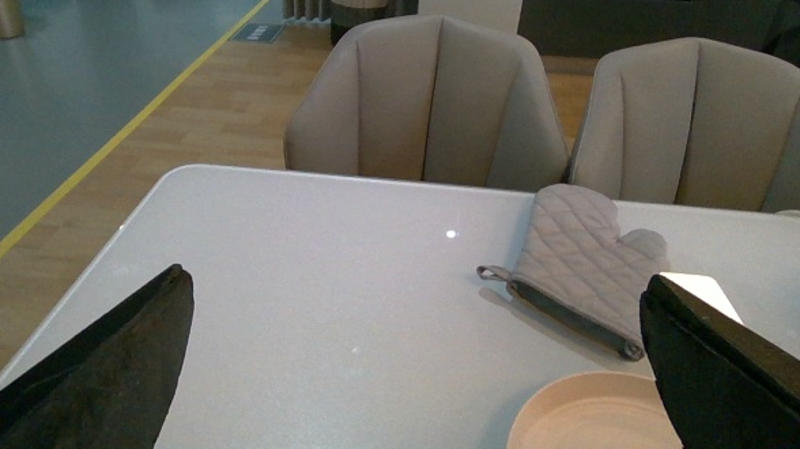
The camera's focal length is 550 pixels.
What is the lateral distance, with direction, from the gripper tips to the plate at (592, 431)? Use a full sentence. Seen from the wrist camera, the plate at (592, 431) is offset from the fingertips by 180 millimetres to the right.
Along the approach direction, how far is the plate at (592, 431) past the fingertips? Use a full sentence. The fingertips would come level with the plate at (592, 431) after a forward move of 200 millimetres.
